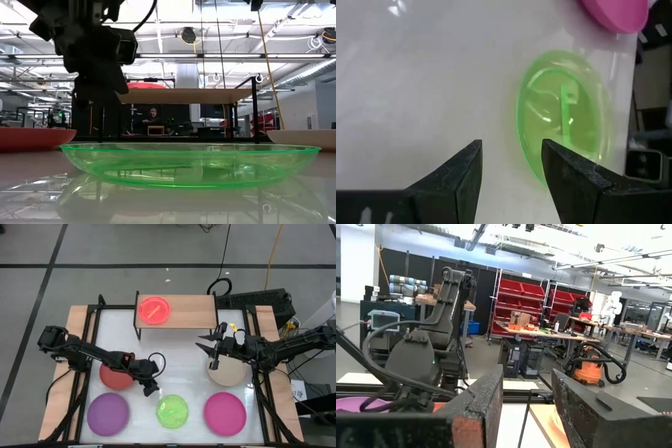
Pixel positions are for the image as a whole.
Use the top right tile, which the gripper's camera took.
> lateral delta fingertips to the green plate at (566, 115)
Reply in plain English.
To line the gripper up with the green plate at (566, 115), it needs to move 7.5 cm right.
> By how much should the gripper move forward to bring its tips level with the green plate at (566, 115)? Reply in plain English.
In the gripper's forward direction, the gap from the tips to the green plate at (566, 115) measures 12.6 cm.
